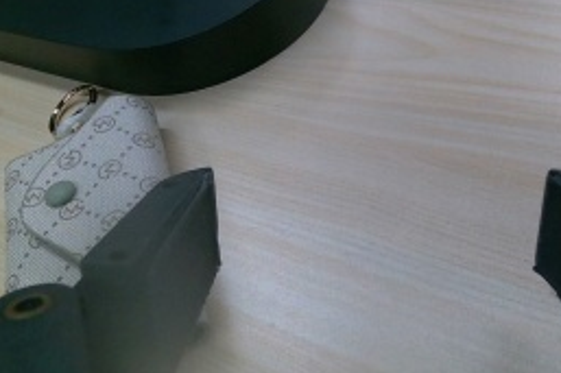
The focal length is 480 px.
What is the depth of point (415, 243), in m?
0.159
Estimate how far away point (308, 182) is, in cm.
18.1
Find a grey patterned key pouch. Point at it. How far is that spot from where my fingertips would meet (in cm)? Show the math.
Where the fingertips would meet: at (373, 195), depth ≈ 11.2 cm
Grey patterned key pouch: at (77, 184), depth ≈ 16.6 cm
Ahead = object depth - fingertip depth = 16.6 - 11.2 = 5.4 cm
Right of the fingertips ≈ -9.9 cm
Down from the fingertips ≈ -0.1 cm
Total distance = √(ahead² + right² + down²) = √(5.4² + (-9.9)² + (-0.1)²) = 11.3 cm
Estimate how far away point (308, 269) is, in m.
0.161
